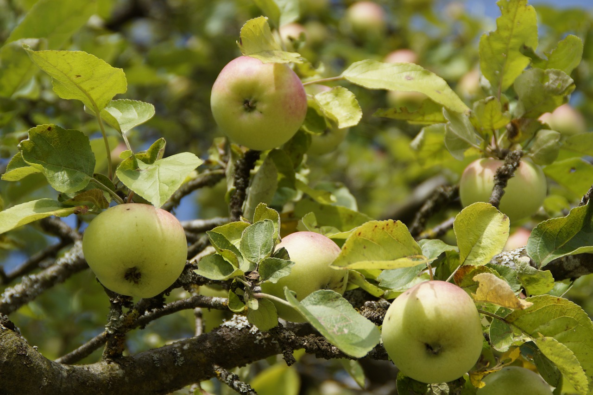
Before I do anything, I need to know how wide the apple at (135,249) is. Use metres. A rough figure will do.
0.06 m

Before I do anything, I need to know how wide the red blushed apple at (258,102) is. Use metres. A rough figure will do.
0.07 m

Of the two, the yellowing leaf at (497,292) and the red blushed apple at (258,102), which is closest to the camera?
the yellowing leaf

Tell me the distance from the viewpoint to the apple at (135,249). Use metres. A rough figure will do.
0.50 m

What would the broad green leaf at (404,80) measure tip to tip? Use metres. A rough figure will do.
0.09 m

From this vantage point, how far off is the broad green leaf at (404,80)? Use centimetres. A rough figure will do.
61 cm

